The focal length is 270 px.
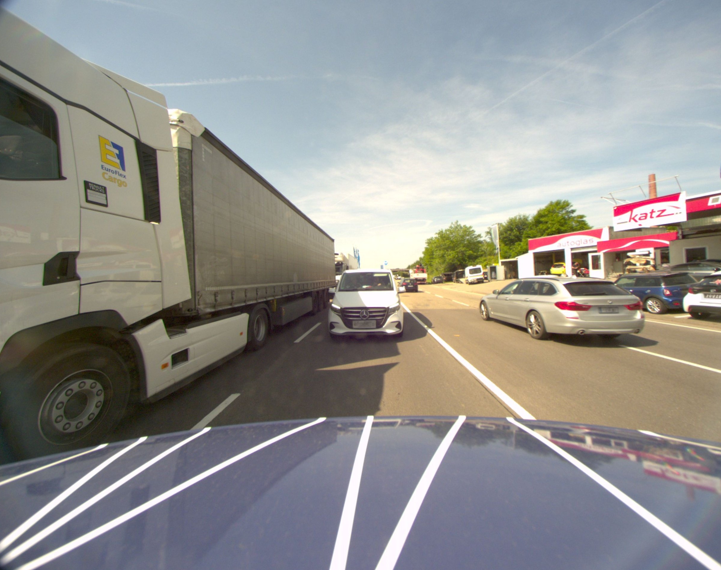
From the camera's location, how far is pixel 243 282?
548 centimetres

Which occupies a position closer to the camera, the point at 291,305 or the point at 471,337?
the point at 471,337

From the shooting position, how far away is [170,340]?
3999 millimetres

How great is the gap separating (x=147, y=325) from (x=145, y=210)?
1.32 metres

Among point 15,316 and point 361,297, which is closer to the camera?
point 15,316

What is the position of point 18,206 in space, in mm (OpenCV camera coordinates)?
(-2531, -579, 2118)

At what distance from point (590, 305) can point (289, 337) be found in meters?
7.24

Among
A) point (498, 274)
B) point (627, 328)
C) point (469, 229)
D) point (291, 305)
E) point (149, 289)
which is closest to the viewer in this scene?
point (149, 289)

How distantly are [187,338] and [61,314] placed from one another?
1.67 meters

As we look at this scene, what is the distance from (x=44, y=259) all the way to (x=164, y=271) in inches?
48.3

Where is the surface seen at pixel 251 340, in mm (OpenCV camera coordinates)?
(-2272, 1154, 5820)

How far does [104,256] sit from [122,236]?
0.30 meters

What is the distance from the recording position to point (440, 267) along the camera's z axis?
6369 cm

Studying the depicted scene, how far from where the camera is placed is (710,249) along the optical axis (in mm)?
16781

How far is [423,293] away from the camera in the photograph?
24.6 meters

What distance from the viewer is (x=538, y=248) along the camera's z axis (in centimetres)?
3065

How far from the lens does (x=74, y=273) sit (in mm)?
2509

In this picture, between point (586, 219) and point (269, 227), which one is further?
point (586, 219)

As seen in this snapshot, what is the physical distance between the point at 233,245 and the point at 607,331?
6.69m

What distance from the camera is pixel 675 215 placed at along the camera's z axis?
13635mm

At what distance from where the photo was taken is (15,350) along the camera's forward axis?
6.83 ft

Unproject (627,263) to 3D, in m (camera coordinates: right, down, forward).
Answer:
(21.32, -1.69, 20.77)

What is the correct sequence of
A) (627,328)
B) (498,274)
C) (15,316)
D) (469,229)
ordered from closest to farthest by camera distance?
(15,316) → (627,328) → (498,274) → (469,229)
